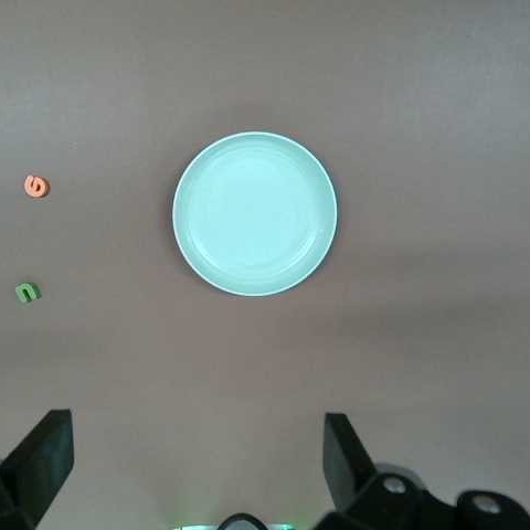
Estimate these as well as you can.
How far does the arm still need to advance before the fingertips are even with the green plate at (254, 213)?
Around 38.4 centimeters
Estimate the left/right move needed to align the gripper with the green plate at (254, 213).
Right: 4.5 centimeters
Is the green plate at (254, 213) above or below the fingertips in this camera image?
Above
